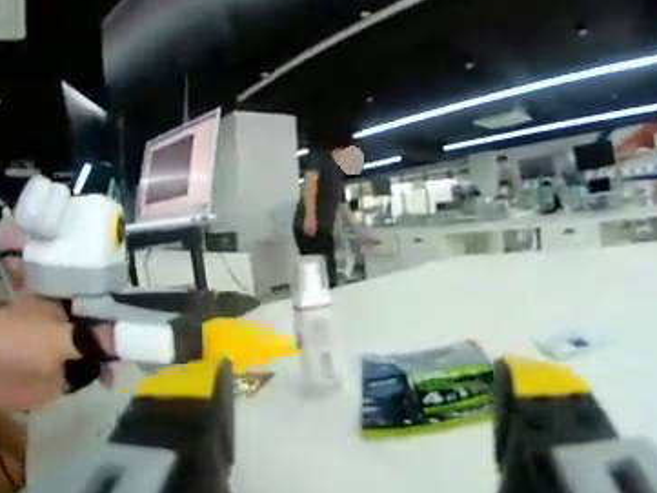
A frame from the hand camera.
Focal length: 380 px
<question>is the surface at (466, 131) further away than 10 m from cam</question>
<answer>No.</answer>
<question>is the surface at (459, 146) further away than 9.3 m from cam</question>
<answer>No.</answer>
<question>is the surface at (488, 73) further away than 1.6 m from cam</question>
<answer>Yes.</answer>
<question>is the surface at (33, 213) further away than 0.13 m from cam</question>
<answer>Yes.</answer>
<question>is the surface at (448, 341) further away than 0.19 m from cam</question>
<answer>Yes.</answer>
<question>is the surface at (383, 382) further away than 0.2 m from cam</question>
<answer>Yes.</answer>
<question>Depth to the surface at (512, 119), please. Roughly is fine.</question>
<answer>4.6 m.</answer>
